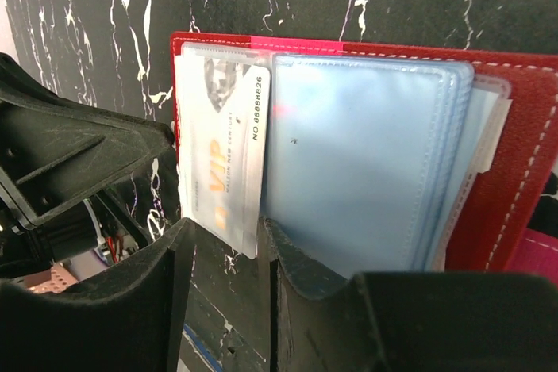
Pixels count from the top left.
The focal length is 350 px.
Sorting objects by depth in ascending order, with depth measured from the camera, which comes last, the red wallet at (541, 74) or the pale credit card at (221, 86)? the pale credit card
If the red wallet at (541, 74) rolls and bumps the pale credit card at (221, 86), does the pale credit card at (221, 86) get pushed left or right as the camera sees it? left
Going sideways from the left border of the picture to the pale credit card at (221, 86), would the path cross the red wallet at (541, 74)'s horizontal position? no
